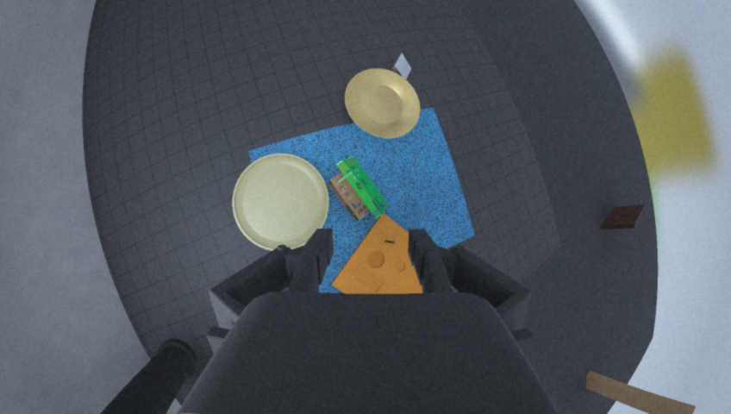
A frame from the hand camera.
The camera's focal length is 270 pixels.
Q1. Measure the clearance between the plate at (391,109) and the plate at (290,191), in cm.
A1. about 12 centimetres

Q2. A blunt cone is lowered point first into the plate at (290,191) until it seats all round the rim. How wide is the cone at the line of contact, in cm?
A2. about 17 centimetres

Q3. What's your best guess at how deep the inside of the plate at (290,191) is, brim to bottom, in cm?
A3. about 1 centimetre

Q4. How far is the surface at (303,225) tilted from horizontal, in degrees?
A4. about 0°

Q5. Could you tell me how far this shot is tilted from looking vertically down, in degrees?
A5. about 15°

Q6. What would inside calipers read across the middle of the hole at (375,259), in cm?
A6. about 4 centimetres

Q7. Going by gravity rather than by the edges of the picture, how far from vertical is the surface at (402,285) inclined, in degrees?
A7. about 90°

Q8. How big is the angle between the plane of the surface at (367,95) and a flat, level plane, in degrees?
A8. about 1°

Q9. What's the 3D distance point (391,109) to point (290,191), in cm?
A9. about 27 centimetres

